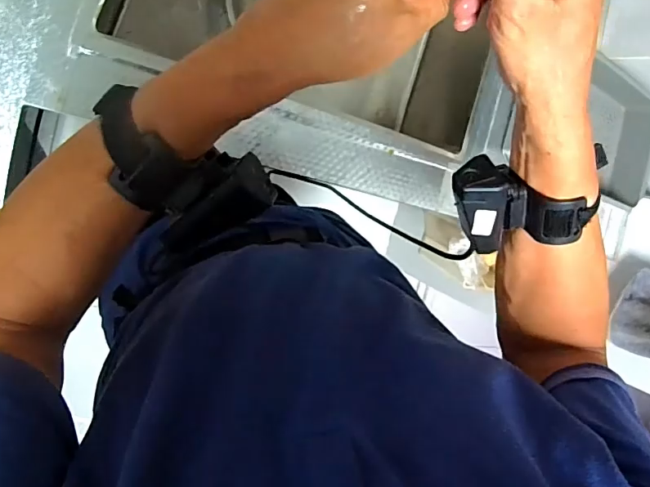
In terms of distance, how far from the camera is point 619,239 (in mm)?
897

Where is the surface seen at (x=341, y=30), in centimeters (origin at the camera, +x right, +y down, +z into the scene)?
(0.5, -9.4, 20.9)

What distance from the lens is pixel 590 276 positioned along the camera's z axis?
0.324m

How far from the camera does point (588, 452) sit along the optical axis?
22.0cm

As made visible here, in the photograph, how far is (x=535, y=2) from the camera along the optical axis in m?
0.213

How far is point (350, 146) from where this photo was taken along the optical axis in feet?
2.145

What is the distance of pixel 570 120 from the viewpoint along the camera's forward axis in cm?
25.5

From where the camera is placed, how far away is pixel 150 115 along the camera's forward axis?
0.219 m

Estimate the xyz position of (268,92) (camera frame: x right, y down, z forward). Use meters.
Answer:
(-0.027, -0.067, 0.218)

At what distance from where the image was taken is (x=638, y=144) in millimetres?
835

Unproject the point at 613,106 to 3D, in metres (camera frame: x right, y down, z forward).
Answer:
(0.566, -0.273, 0.851)

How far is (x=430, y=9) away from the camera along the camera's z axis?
0.766 feet
